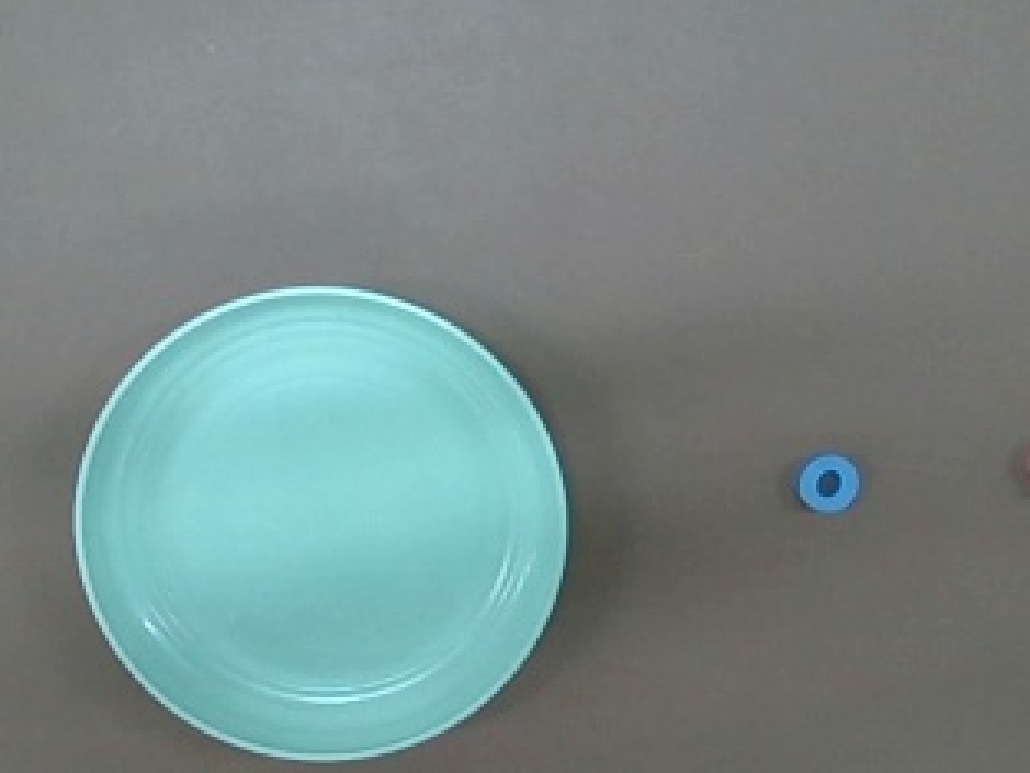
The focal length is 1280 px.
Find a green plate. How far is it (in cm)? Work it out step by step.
Location: (320, 495)
Edge pixels: (77, 524), (564, 524)
Size in pixels = 564 - 77 = 487 px
Physical size ≈ 19.6 cm
Distance = focal length · physical size / size in pixels = 1280 · 19.6 / 487 = 51.5 cm
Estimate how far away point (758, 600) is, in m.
0.549
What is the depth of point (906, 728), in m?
0.562
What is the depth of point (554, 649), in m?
0.552
